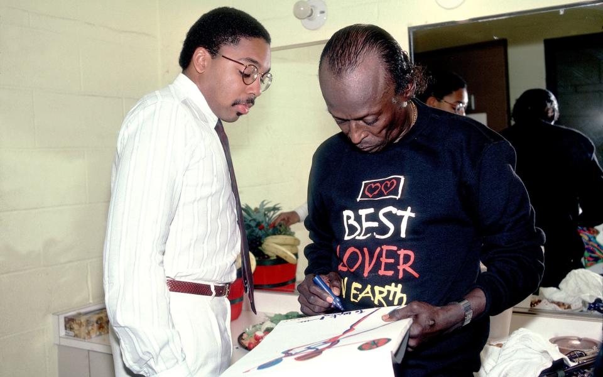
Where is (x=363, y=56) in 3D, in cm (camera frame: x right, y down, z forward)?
(11, -24, 104)

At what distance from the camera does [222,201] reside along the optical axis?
1425mm

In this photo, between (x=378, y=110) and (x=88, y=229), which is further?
(x=88, y=229)

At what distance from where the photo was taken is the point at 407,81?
1.09 m

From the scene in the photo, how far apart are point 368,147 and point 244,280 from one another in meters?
0.68

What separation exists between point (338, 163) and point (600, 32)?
1034mm

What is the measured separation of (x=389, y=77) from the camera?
105 centimetres

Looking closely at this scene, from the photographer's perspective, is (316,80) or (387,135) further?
(316,80)

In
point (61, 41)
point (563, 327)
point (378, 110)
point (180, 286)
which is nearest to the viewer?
point (378, 110)

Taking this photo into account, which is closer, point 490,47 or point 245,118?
point 490,47

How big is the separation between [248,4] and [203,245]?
4.39 ft

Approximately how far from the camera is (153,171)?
1.24m

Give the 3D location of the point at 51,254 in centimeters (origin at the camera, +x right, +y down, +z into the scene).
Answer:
(-94, 25, 216)

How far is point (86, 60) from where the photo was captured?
90.2 inches

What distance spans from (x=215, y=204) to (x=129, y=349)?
38 centimetres

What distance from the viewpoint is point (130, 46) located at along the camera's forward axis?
248cm

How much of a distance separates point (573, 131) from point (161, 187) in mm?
1272

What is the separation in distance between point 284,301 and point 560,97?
4.03ft

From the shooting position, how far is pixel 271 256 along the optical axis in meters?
2.27

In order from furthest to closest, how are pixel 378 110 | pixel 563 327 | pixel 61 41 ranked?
pixel 61 41 → pixel 563 327 → pixel 378 110

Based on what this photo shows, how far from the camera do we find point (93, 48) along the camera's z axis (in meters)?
2.32

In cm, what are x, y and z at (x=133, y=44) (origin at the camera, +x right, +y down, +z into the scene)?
(-73, -63, 249)

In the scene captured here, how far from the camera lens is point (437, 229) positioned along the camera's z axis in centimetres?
106
